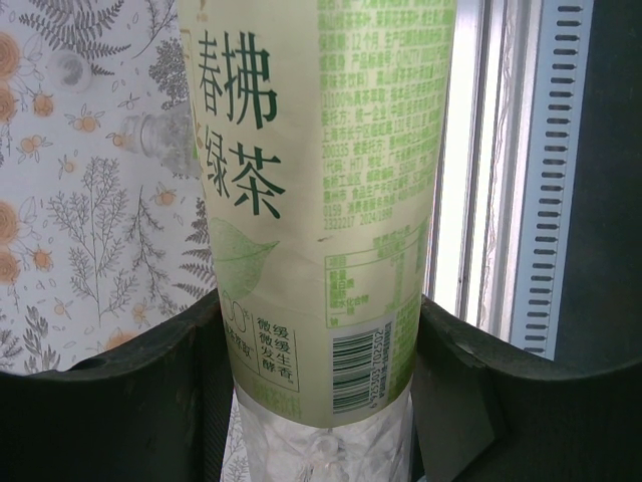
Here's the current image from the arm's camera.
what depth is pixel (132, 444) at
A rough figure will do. I'd say 3 inches.
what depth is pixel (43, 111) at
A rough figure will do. I'd say 14 inches.
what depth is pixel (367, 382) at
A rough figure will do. I'd say 4 inches.
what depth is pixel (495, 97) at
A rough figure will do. I'd say 13 inches.
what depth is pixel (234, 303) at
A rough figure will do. I'd say 4 inches.
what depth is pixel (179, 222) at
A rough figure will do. I'd say 14 inches.
